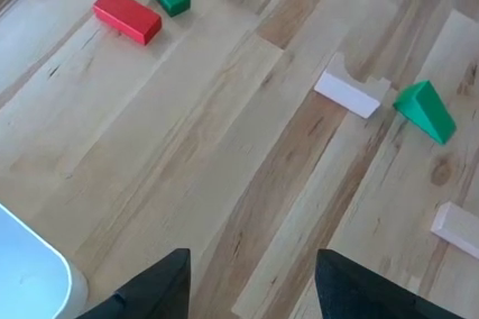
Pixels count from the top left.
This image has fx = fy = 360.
Which vertical line of a 3x3 composition grid lies farther from the plain wooden block seen at (x=461, y=228): left or right?
(a) left
(b) right
a
Suppose another picture is butted against this photo's right edge. Is the plain wooden block seen at (x=461, y=228) nearer that shared border than the opposite edge?
(a) no
(b) yes
b
Pushing a blind up over this picture from the bottom, which disappears first: the green block seen at (x=418, y=105) or the plain wooden block seen at (x=461, y=228)?
(a) the plain wooden block
(b) the green block
a
